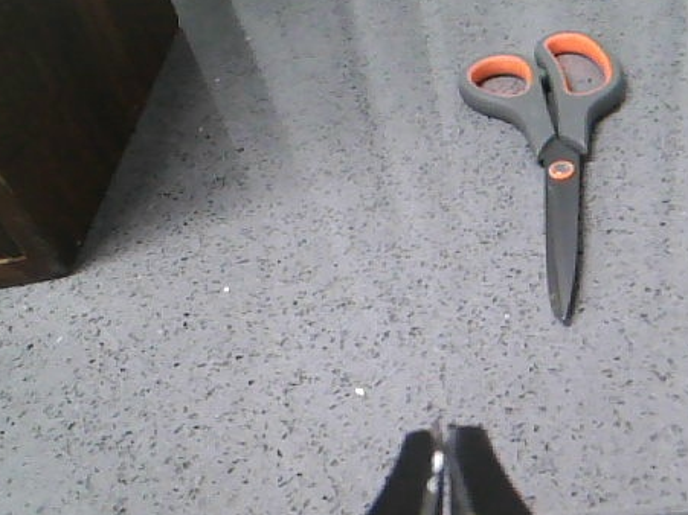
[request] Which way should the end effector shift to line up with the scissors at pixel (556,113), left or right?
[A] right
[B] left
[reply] A
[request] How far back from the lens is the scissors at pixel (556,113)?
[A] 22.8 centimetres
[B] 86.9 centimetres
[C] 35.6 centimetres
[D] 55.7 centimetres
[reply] C
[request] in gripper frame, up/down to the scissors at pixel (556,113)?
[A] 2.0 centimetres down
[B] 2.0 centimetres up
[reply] B
